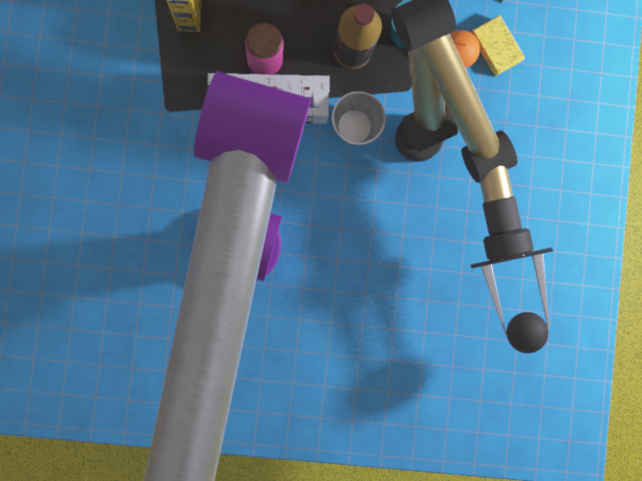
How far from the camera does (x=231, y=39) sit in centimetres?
161.0

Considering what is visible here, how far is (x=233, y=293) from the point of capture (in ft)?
3.415

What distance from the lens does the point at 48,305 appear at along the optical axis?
1571mm

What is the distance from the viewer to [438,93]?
4.516 ft

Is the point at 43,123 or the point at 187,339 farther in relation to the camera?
the point at 43,123

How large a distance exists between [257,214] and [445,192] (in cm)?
64.1

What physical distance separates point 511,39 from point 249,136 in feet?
2.455

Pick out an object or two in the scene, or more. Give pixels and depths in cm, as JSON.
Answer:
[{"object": "ball", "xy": [527, 332], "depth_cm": 144.3}, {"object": "jar", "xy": [264, 49], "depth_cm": 148.1}, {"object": "sponge", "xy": [498, 46], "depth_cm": 160.4}, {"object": "bottle", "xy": [356, 36], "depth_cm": 144.9}]

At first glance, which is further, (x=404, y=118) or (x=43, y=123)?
(x=43, y=123)

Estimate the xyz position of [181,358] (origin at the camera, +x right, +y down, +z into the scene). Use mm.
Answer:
(-156, 132, 1041)

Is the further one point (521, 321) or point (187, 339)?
point (521, 321)

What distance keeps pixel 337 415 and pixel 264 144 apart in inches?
27.39

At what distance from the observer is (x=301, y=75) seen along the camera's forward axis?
5.059ft

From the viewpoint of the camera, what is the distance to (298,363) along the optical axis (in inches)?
62.47

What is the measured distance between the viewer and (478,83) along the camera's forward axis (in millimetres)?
1628

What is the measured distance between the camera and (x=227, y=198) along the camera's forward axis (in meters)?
1.036

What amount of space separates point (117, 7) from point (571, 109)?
32.17 inches

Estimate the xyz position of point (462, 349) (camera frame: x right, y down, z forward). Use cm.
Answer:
(24.7, 19.1, 160.2)
